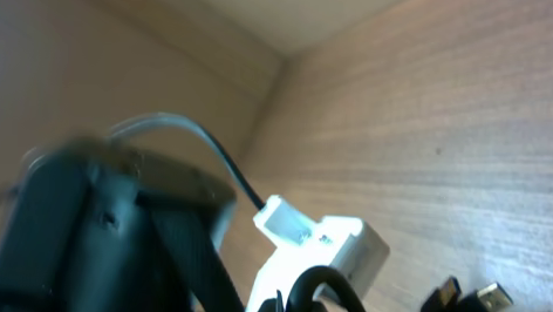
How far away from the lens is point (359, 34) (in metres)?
0.559

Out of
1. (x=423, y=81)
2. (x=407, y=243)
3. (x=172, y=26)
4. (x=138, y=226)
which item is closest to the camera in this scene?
(x=138, y=226)

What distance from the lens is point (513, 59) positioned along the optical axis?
284mm

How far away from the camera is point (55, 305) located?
0.421 feet

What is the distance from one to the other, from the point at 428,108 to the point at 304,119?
266 millimetres

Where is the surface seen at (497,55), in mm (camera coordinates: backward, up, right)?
(-301, 81, 179)

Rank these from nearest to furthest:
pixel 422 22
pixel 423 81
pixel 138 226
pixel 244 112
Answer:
pixel 138 226, pixel 423 81, pixel 422 22, pixel 244 112

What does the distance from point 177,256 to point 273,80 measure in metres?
0.706

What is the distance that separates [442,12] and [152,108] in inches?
21.15

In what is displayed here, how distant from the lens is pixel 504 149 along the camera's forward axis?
253 mm

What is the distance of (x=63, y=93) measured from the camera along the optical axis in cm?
68.8

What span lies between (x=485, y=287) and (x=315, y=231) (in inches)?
4.32

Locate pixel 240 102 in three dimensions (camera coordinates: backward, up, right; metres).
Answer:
(-0.796, 0.109, -0.072)

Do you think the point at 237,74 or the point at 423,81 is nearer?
the point at 423,81

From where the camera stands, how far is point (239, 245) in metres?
0.581

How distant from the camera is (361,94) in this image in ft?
1.542

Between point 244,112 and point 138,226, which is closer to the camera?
point 138,226

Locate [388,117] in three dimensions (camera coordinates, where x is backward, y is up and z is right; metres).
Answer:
(-0.395, 0.039, 0.117)

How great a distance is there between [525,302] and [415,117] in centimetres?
19.8

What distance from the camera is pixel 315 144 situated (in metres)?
0.512

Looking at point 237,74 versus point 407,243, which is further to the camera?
point 237,74

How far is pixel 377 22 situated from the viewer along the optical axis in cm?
52.7

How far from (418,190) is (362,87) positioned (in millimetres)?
203
